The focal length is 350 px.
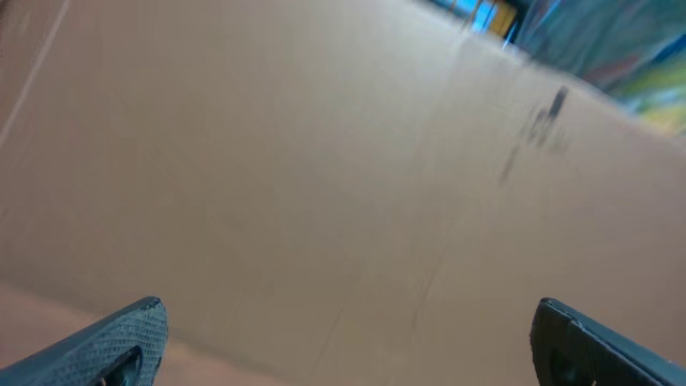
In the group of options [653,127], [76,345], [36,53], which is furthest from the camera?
[653,127]

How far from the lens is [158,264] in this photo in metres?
0.601

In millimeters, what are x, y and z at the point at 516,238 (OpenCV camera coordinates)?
(348, 91, 704)

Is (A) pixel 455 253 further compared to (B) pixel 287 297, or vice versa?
(A) pixel 455 253

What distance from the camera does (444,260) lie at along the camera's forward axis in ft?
2.240

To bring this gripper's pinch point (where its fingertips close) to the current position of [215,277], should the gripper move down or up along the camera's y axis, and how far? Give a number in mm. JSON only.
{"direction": "down", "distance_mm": 114}

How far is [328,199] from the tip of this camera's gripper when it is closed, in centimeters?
54.8

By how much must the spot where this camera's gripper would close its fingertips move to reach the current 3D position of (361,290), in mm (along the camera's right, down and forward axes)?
(33, 148, 563)

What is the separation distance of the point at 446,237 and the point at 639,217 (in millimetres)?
444

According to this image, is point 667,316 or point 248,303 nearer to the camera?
point 248,303

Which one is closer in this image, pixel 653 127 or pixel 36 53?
pixel 36 53

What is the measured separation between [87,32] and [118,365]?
692 mm

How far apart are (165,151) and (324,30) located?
1.150 feet

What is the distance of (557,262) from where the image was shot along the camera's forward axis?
28.41 inches

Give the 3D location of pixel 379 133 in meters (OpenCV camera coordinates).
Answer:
(0.065, -0.112, 0.649)

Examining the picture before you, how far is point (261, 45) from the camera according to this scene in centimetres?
60.8

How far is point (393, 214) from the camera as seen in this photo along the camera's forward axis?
662 millimetres

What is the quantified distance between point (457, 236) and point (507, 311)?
196mm

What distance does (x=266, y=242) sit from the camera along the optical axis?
628mm

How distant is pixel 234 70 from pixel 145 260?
36.3 centimetres

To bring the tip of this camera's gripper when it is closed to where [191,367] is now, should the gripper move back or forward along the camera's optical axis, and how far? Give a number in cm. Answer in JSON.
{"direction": "forward", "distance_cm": 44.3}

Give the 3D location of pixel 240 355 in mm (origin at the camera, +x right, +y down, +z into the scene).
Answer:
(-189, 293, 627)

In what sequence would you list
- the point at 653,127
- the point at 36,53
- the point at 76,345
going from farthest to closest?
the point at 653,127
the point at 36,53
the point at 76,345

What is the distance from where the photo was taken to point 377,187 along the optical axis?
654 mm

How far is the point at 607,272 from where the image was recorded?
0.742m

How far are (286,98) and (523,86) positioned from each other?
467mm

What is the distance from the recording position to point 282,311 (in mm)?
636
